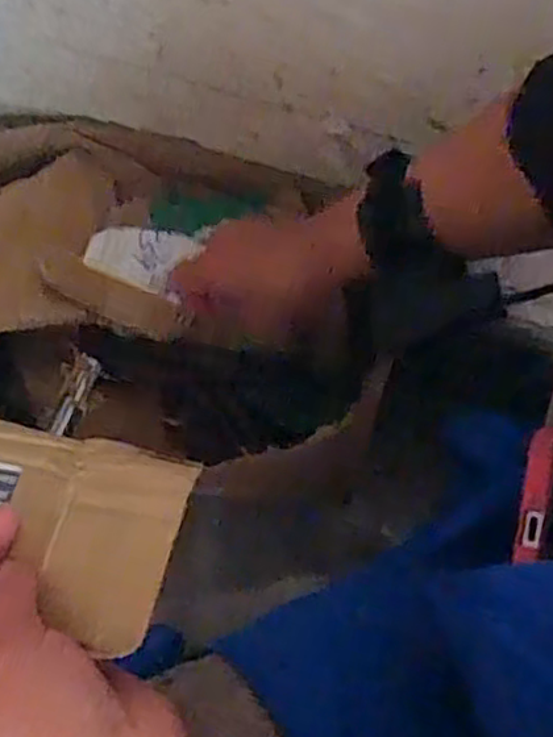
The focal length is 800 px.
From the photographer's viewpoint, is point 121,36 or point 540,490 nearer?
point 540,490

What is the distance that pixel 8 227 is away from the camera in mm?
590

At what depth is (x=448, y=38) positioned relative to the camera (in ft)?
1.550

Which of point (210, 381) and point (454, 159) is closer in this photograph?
point (454, 159)

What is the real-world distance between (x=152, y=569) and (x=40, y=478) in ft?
0.228

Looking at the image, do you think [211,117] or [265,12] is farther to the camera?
[211,117]

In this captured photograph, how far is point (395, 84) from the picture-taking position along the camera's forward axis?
1.682ft

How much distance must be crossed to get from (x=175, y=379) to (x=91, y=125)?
21.2 centimetres

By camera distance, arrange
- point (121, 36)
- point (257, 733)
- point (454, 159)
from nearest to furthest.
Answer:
point (257, 733)
point (454, 159)
point (121, 36)

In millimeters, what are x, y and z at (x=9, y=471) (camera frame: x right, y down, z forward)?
(-116, 45, 337)

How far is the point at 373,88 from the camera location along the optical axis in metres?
0.521

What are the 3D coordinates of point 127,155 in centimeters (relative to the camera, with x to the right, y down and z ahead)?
(-12.1, -17.0, 64.1)

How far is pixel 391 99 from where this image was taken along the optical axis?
0.524m

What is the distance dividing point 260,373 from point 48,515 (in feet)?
1.118

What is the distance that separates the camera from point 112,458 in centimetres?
32.5

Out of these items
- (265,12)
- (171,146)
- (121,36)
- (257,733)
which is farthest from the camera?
(171,146)

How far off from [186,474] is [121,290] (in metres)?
0.312

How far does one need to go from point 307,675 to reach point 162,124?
1.417 ft

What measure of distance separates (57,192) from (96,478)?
0.360m

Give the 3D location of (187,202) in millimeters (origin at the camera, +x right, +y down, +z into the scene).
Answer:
(-73, -133, 649)

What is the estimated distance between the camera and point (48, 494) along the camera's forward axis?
326mm

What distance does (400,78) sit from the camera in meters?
0.507

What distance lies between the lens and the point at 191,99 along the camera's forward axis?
578mm
